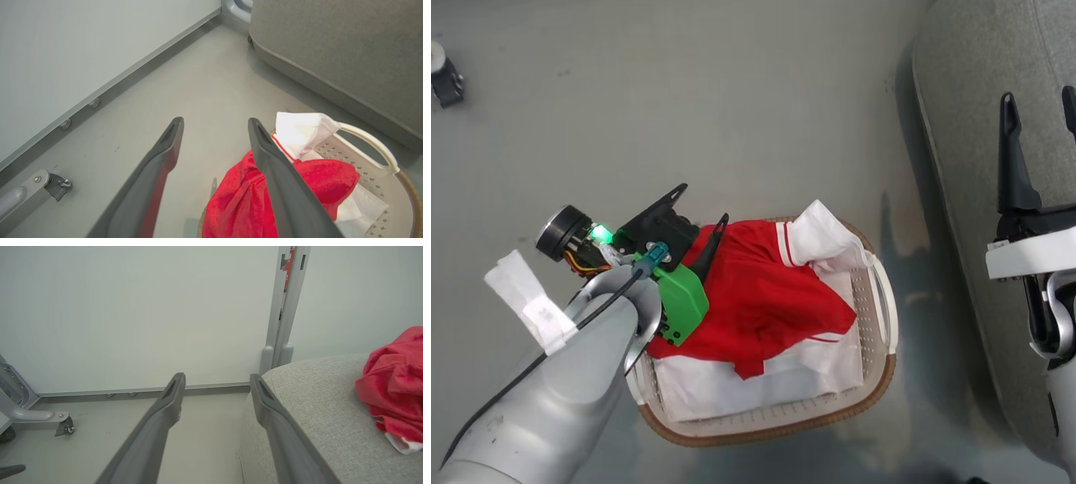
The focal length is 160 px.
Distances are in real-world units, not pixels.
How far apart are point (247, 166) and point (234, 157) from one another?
13.6 centimetres

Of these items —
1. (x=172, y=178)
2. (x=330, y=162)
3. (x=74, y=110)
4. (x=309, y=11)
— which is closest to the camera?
(x=330, y=162)

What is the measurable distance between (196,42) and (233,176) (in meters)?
0.474

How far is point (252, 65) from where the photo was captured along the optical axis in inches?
19.31

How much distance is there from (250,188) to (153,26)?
0.484 meters

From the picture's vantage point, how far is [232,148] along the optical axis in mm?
375

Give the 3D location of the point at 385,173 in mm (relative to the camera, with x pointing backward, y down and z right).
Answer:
(-231, 89, 262)

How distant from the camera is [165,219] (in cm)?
31.7

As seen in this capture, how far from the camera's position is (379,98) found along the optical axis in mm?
288

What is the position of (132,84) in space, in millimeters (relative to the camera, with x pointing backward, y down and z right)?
(-472, -87, -232)

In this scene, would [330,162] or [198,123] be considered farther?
[198,123]

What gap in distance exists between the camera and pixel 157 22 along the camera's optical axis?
46.3 centimetres

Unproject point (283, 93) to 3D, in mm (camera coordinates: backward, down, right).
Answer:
(-435, -58, 193)

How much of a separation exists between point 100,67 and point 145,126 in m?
0.202

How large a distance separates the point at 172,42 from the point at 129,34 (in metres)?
0.149

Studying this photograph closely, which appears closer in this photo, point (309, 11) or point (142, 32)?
point (309, 11)

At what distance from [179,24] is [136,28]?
14.9cm

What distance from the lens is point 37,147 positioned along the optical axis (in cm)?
38.6

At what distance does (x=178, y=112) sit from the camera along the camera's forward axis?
0.425m

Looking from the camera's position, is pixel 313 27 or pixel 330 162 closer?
pixel 330 162

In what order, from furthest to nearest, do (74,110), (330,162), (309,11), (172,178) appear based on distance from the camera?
(74,110)
(172,178)
(309,11)
(330,162)

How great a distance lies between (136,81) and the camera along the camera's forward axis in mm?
477

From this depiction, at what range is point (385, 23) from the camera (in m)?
0.216
